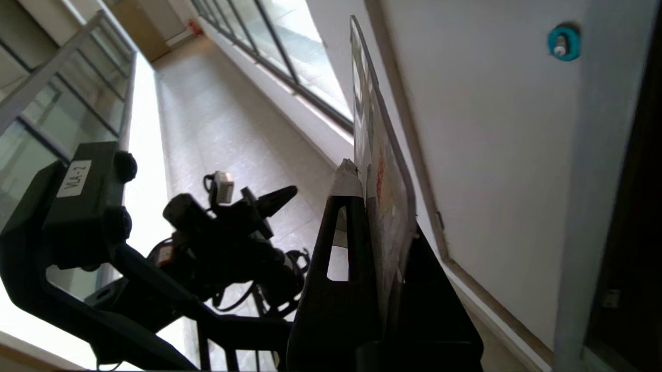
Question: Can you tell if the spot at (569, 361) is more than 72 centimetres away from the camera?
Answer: no

